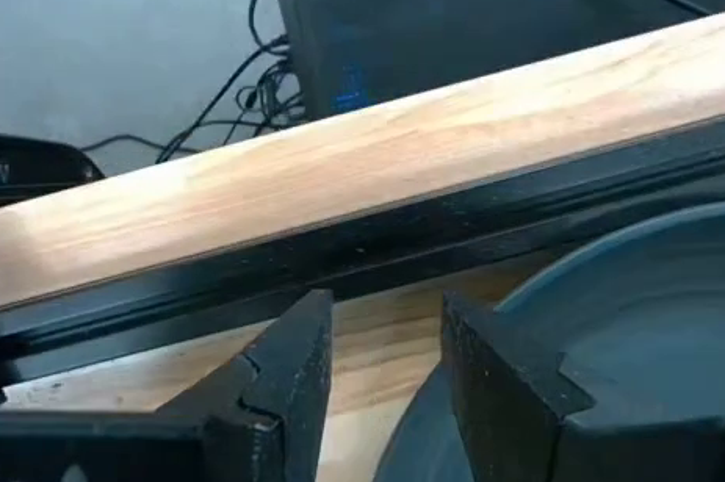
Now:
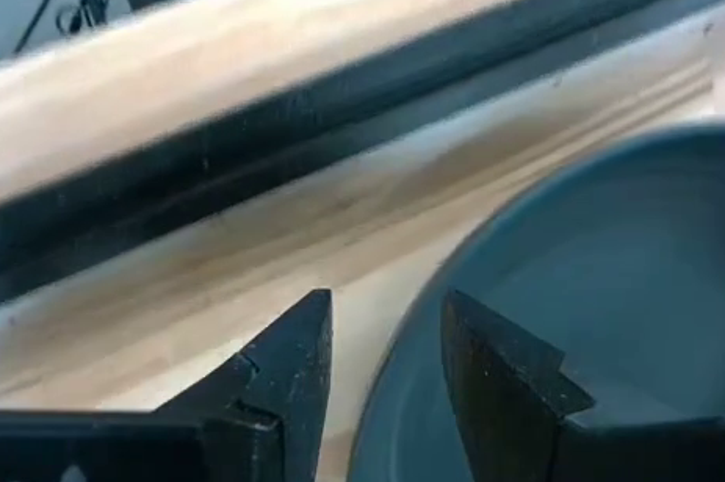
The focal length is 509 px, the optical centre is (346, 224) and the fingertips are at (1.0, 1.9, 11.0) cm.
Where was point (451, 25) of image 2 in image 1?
[605, 149]
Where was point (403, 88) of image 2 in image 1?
[553, 202]
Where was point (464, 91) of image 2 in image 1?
[614, 211]
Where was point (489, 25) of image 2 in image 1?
[645, 152]
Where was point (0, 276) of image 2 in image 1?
[183, 317]
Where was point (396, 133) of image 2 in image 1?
[543, 243]
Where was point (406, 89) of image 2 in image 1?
[555, 204]
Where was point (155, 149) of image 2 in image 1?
[322, 230]
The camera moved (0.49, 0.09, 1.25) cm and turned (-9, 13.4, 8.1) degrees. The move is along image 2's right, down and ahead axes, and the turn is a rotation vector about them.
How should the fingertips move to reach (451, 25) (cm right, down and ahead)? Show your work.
Match in image 1: (605, 149)
Lens distortion: small
Corrected for the turn = (605, 149) rotated by (9, -13.4, -8.1) degrees = (458, 48)
Parallax in y = 48 - 25 = 23 px
Pixels from centre = 48 - 224 = -176 px
Depth = (focal length * move down - pixels from centre * move ahead) / parallax = (509 * 0.09 - (-176) * 1.25) / 23 = (45.81 - (-220)) / 23 = 265.81 / 23 = 11.6 cm
Right of the camera = (x - centre x) * depth / focal length = (451 - 346) * 11.6 / 509 = 2.4 cm
Down from the camera = (y - centre y) * depth / focal length = (25 - 224) * 11.6 / 509 = -4.5 cm
From the fingertips = (right, down, depth) - fingertips = (2.4, -4.5, 11.6) - (1.0, 1.9, 11.0) = (1.4, -6.4, 0.6) cm
If I closed now, would that point be between the fingertips? no
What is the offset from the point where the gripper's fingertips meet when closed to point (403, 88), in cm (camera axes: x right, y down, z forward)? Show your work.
Match in image 1: (553, 202)
Lens distortion: small
Corrected for the turn = (553, 202) rotated by (9, -13.4, -8.1) degrees = (417, 105)
Parallax in y = 105 - 88 = 17 px
Pixels from centre = 105 - 224 = -119 px
Depth = (focal length * move down - pixels from centre * move ahead) / parallax = (509 * 0.09 - (-119) * 1.25) / 17 = (45.81 - (-148.75)) / 17 = 194.56 / 17 = 11.4 cm
Right of the camera = (x - centre x) * depth / focal length = (403 - 346) * 11.4 / 509 = 1.3 cm
Down from the camera = (y - centre y) * depth / focal length = (88 - 224) * 11.4 / 509 = -3.0 cm
From the fingertips = (right, down, depth) - fingertips = (1.3, -3.0, 11.4) - (1.0, 1.9, 11.0) = (0.3, -4.9, 0.4) cm
If I closed now, would that point be between the fingertips? no
